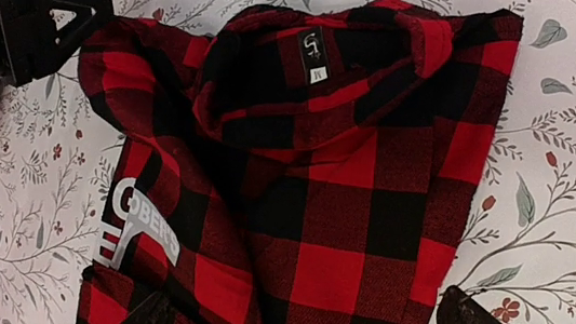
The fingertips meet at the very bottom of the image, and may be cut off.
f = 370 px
(1) Work out how far left or right the red-and-black checked shirt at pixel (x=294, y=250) is from the claw.
Solution: Left by 0.4 centimetres
(2) Looking at this photo, what's the depth of the red-and-black checked shirt?
Solution: 21.3 centimetres
